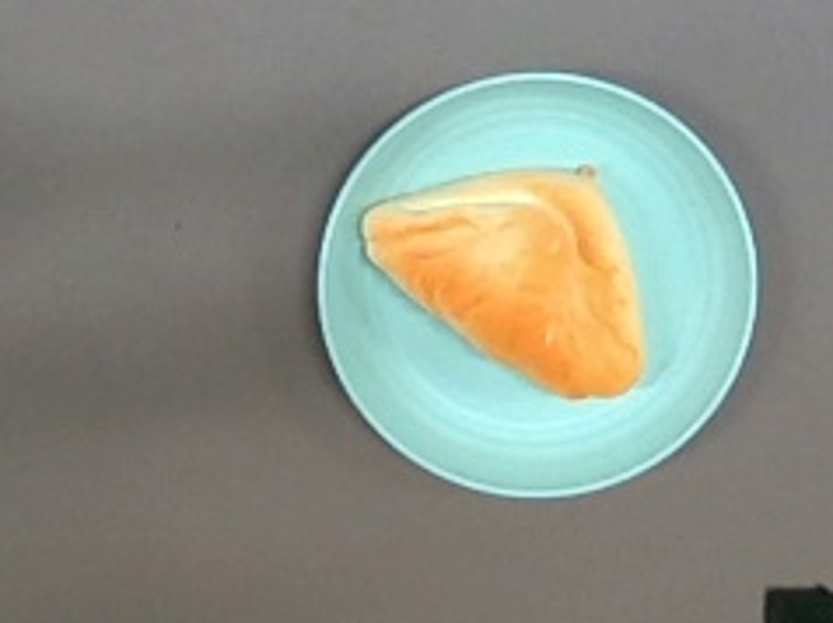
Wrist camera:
- Let me know whether the plate exceeds 49 cm in width.
- nope
